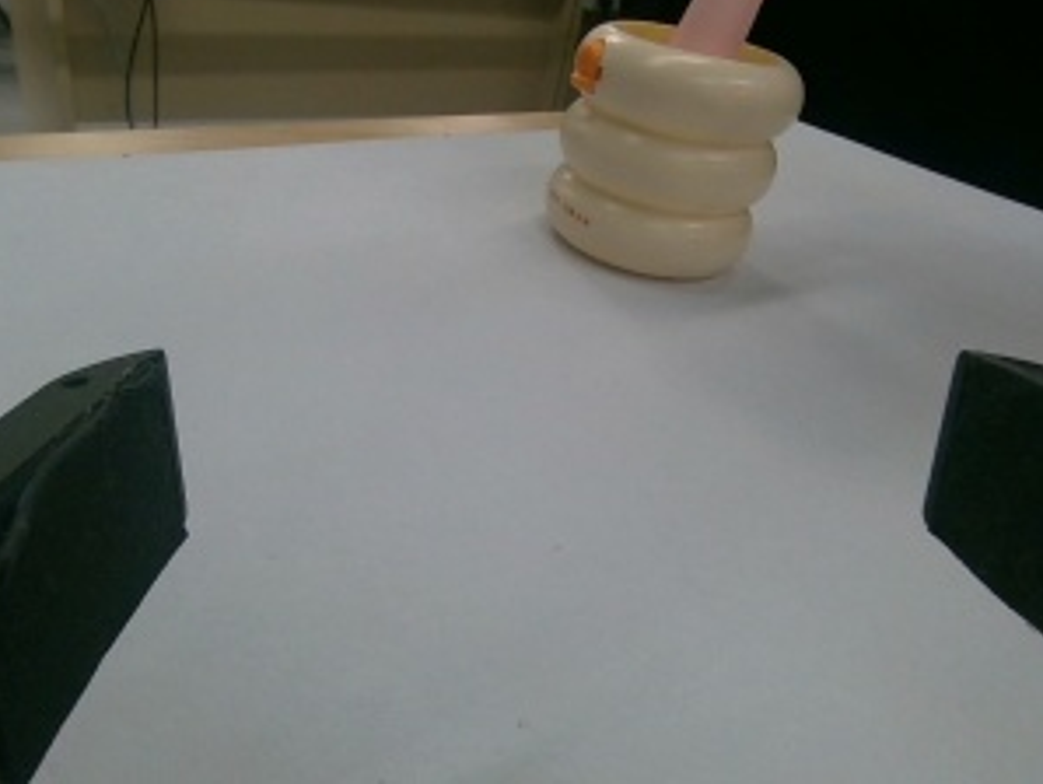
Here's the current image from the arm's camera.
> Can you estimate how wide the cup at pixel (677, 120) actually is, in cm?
It measures about 9.6 cm.
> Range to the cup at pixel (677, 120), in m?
I'd say 0.316 m.
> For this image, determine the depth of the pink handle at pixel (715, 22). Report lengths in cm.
Roughly 32.5 cm from the viewpoint.
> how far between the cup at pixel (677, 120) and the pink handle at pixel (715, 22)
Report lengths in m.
0.050 m or so.
